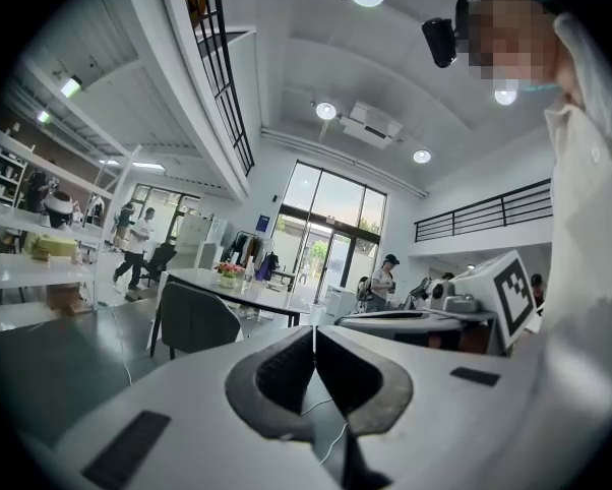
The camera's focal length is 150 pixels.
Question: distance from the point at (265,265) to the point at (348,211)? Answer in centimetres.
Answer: 314.9 centimetres

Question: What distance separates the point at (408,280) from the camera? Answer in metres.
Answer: 4.571 metres

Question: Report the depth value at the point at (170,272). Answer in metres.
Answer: 0.944 metres

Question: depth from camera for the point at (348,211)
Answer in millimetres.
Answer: 4969 millimetres

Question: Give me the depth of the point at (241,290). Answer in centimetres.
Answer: 118.7 centimetres

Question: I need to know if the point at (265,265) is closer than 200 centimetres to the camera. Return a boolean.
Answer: False

